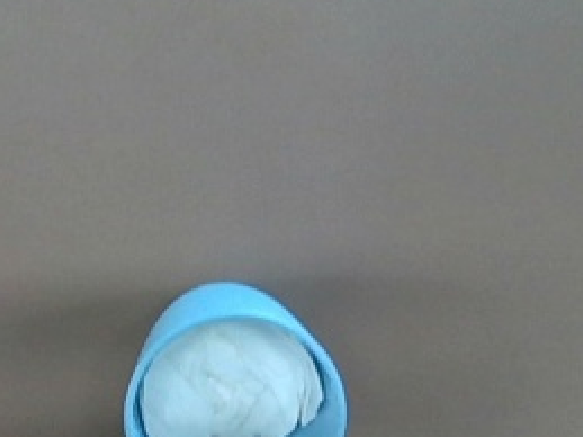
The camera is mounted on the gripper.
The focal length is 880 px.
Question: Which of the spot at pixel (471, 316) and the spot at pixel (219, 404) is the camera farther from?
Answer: the spot at pixel (471, 316)

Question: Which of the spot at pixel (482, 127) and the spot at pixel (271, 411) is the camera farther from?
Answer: the spot at pixel (482, 127)

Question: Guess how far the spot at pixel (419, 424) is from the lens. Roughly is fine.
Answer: 43cm

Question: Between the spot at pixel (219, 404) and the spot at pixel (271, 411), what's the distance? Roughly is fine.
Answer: 2cm

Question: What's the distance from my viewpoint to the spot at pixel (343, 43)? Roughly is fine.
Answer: 40cm

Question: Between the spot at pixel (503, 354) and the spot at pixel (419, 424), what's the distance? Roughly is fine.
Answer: 5cm

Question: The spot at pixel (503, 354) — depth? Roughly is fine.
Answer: 43cm

